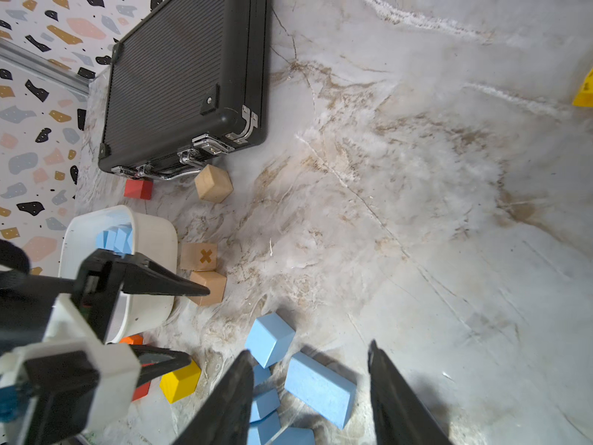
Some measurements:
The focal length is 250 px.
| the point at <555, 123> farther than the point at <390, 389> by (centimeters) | 8 |
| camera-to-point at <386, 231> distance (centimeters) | 21 |
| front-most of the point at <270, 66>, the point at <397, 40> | point at <397, 40> |
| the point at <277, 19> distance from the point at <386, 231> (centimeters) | 28 |
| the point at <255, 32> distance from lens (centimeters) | 29 |
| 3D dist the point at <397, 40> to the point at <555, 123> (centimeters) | 14 |
